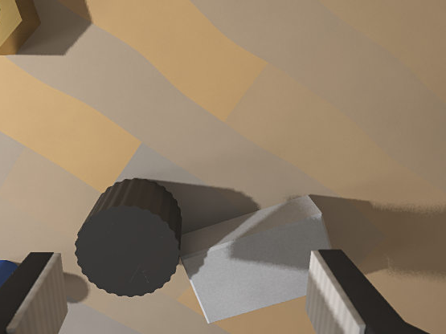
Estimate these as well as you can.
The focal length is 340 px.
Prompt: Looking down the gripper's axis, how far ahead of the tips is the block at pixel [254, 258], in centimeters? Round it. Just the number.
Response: 4

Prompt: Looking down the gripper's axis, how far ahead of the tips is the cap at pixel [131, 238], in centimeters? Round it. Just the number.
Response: 3

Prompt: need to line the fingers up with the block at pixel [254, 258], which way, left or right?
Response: right

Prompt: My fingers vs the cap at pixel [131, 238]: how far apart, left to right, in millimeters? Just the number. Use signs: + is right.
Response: -23

